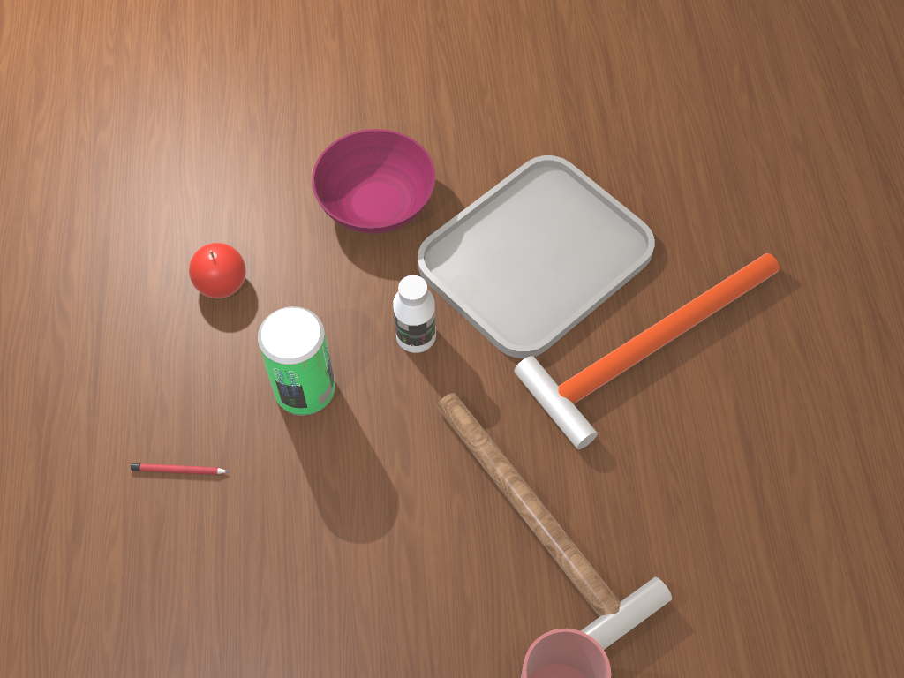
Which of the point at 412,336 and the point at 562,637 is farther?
the point at 412,336

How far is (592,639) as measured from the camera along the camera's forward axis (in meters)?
1.013

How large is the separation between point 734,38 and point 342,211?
56.6cm

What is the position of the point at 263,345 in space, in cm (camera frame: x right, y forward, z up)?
(-18.5, 115.0, -0.7)

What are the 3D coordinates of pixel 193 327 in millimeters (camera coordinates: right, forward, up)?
(-287, 1302, 13)

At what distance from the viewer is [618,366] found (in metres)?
1.248

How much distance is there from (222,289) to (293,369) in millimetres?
184

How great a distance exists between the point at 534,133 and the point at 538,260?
0.189 metres

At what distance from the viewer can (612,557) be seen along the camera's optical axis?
1.166 m

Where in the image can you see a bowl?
[373,180]

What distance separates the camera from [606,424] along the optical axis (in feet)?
4.065

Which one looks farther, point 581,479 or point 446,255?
point 446,255

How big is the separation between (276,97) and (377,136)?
171 millimetres

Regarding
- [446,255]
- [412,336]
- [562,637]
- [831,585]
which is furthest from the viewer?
[446,255]

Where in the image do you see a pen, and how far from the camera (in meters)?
(177, 469), 1.209 meters

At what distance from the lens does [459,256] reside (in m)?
1.342

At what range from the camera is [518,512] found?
3.860 feet

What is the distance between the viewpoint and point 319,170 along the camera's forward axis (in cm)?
135.4

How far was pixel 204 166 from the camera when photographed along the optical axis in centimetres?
141.4
